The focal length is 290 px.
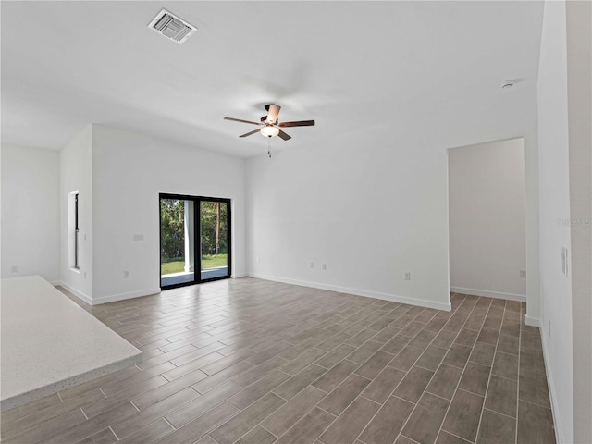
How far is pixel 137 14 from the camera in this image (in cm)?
230

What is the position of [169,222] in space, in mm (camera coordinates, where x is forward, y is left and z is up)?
(6102, 2688, -10)

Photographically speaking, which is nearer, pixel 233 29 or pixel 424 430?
pixel 424 430

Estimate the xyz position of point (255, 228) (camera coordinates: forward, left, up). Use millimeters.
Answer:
(7266, 1020, -176)

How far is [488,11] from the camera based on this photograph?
2293mm

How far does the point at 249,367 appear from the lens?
270 cm

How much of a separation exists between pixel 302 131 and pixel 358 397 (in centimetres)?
438

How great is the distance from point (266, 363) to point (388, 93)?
139 inches

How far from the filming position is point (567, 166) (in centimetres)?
133

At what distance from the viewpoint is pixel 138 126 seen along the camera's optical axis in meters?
4.96

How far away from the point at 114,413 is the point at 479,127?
528 centimetres

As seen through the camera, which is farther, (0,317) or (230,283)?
(230,283)

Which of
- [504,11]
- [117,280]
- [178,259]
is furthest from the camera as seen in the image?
[178,259]

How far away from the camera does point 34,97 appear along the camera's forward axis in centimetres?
378

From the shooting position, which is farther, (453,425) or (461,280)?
(461,280)

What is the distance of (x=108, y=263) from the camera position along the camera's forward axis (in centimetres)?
504

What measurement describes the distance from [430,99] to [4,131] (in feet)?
23.6

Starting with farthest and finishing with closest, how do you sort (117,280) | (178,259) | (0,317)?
(178,259) → (117,280) → (0,317)

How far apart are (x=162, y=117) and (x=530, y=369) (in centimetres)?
557

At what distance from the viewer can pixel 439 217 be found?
4.47 meters

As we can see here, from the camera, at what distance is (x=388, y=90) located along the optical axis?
3658mm

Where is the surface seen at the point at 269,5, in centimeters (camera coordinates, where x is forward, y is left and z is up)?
(221, 20, 168)

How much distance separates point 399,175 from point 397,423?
12.5 feet
